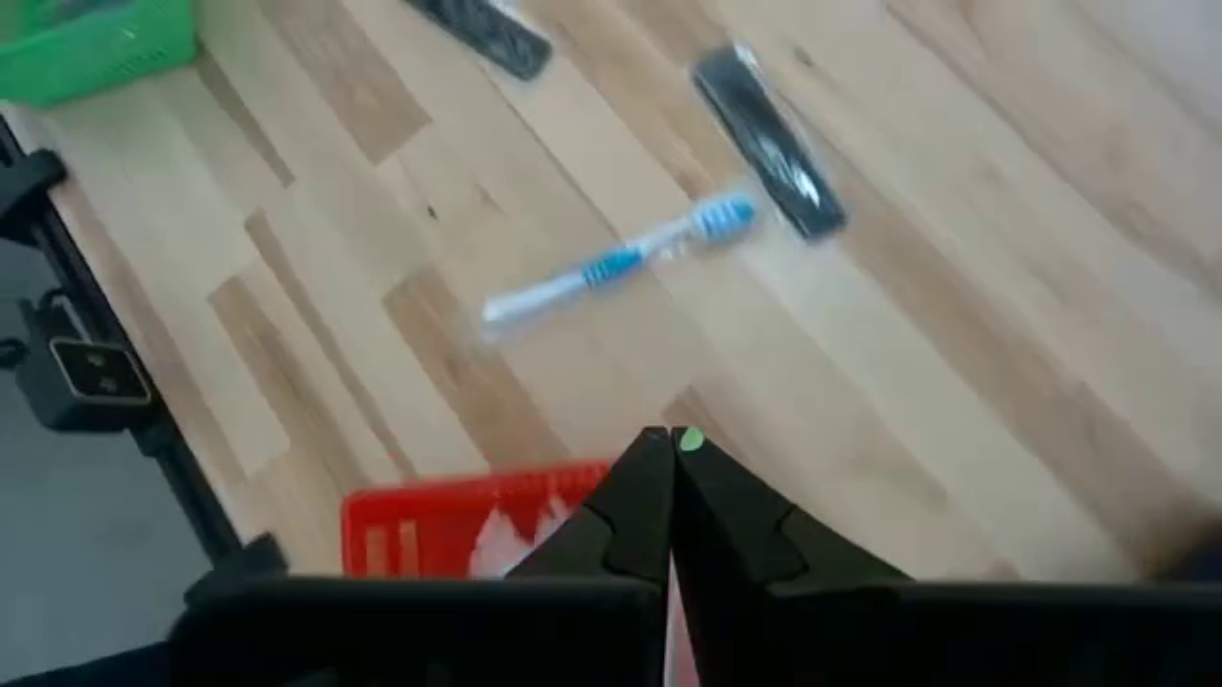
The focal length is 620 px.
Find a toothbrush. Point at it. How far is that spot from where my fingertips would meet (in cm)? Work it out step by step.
Where the fingertips would meet: at (672, 453), depth ≈ 10.9 cm
Toothbrush: at (718, 220), depth ≈ 33.3 cm
Ahead = object depth - fingertip depth = 33.3 - 10.9 = 22.4 cm
Right of the fingertips ≈ 4.7 cm
Down from the fingertips ≈ -8.7 cm
Straight-line distance = √(ahead² + right² + down²) = √(22.4² + 4.7² + (-8.7)²) = 24.5 cm
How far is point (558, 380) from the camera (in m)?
0.34
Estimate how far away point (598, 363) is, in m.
0.34
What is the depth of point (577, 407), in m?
0.33
